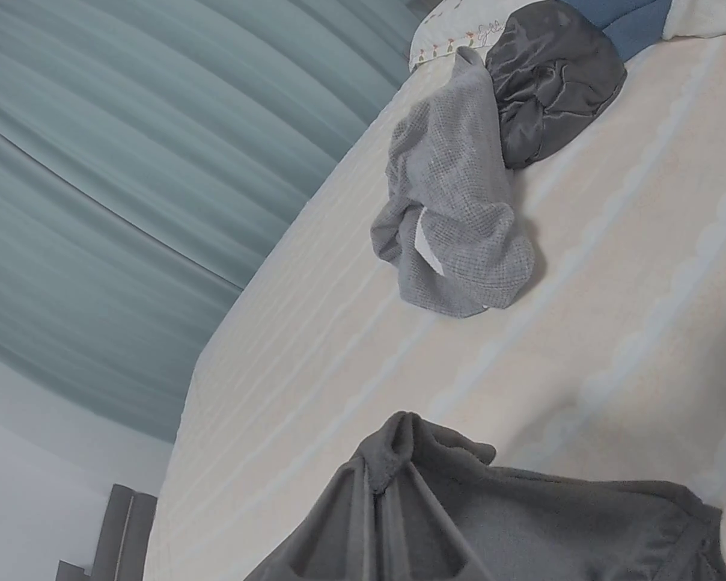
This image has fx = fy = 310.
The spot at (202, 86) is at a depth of 41.5 inches.
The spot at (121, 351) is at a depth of 61.9 inches.
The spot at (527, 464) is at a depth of 6.0 inches.
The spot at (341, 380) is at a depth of 13.7 inches.
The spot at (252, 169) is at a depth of 49.7 inches.
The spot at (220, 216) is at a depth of 52.6 inches.
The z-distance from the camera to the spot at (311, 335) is 18.8 inches.
